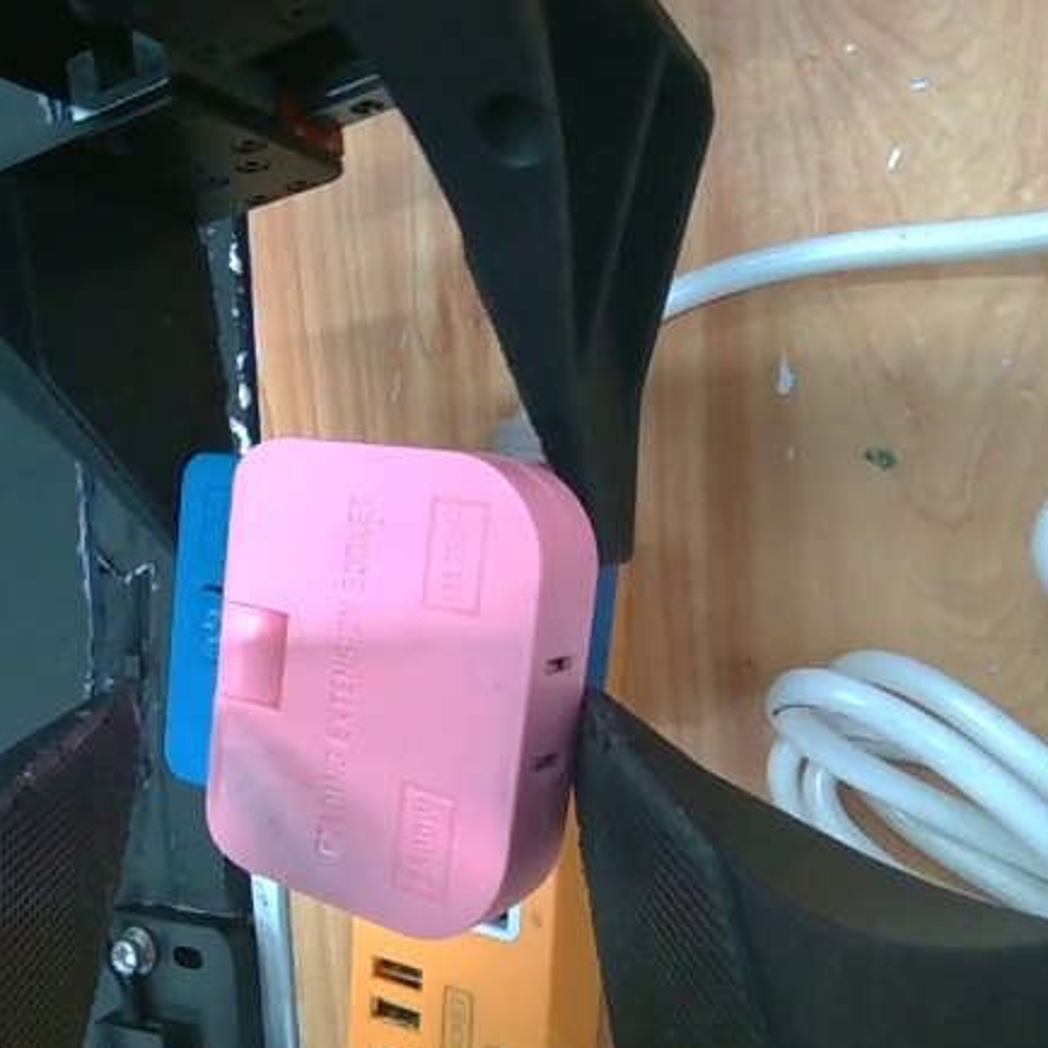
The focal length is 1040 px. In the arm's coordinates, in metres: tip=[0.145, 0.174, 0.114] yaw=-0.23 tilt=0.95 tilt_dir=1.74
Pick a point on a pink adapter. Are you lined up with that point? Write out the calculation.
Pink adapter: at (406, 554)
Spot straight below the gripper: (352, 710)
Gap right in the image ≈ 0.012 m
Gap up in the image ≈ 0.022 m
Image right, in the arm's axes = (cos(yaw), sin(yaw)) = (cos(-0.23), sin(-0.23)) = (0.974, -0.228)
Image up, in the arm's axes = (-sin(yaw), cos(yaw)) = (0.228, 0.974)
Move = gap right × image right + gap up × image up = 0.012 × (0.974, -0.228) + 0.022 × (0.228, 0.974) = (0.017, 0.019) m
New position = tip + move = (0.145, 0.174) + (0.017, 0.019) = (0.162, 0.193) m
Distance to move = √(0.017² + 0.019²) = 0.025 m
Lined up (within 0.02 m)? 0.025 ≥ 0.02, so no
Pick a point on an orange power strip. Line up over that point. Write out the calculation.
Orange power strip: at (476, 1003)
Spot straight below the gripper: (352, 710)
Gap right in the image ≈ -0.013 m, after correcting for the viewing angle (in raw pixels, the point is right of the landing spot)
Gap up in the image ≈ -0.073 m
Image right, in the arm's axes = (cos(yaw), sin(yaw)) = (cos(-0.23), sin(-0.23)) = (0.974, -0.228)
Image up, in the arm's axes = (-sin(yaw), cos(yaw)) = (0.228, 0.974)
Move = gap right × image right + gap up × image up = -0.013 × (0.974, -0.228) + (-0.073) × (0.228, 0.974) = (-0.029, -0.068) m
New position = tip + move = (0.145, 0.174) + (-0.029, -0.068) = (0.116, 0.106) m
Distance to move = √((-0.029)² + (-0.068)²) = 0.074 m
Lined up to begin with (within 0.02 m)? 0.074 ≥ 0.02, so no
